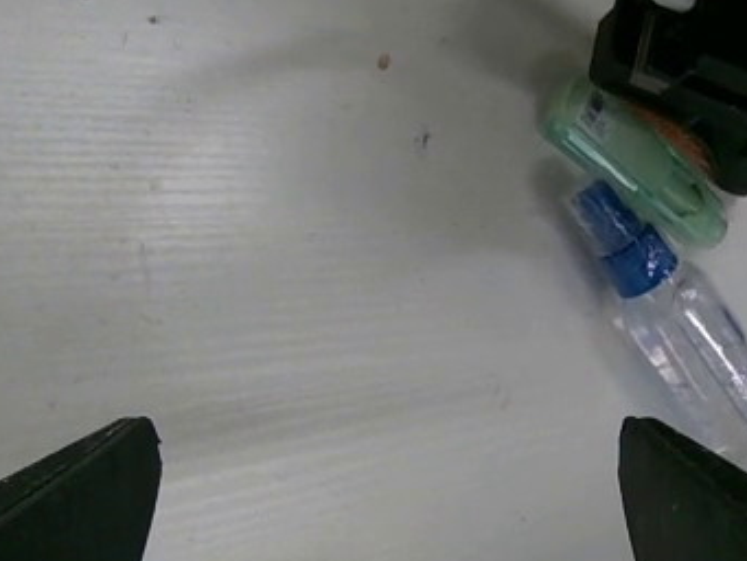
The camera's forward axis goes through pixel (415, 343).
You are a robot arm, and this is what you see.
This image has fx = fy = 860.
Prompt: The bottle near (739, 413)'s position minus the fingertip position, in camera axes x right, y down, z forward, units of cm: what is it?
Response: [11.6, 0.8, 14.2]

